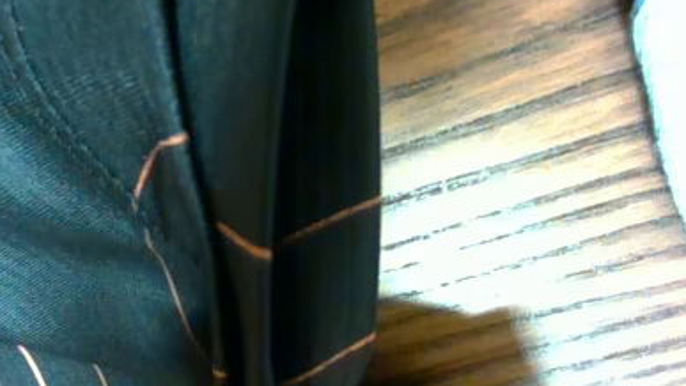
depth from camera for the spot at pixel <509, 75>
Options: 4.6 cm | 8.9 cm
8.9 cm
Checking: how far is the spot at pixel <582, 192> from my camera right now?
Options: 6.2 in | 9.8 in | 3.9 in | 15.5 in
3.9 in
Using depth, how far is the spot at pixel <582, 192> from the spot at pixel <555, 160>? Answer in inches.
0.3 in
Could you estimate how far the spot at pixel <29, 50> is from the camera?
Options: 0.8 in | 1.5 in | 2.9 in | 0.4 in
2.9 in
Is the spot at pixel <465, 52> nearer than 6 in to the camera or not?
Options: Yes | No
Yes
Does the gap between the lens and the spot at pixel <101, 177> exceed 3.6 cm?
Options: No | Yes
Yes
